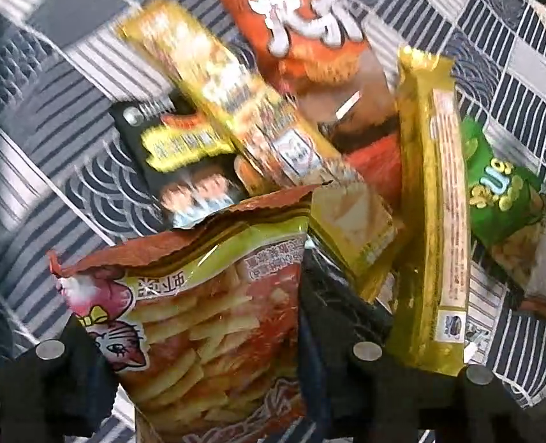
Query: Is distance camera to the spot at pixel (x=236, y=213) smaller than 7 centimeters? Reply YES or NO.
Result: NO.
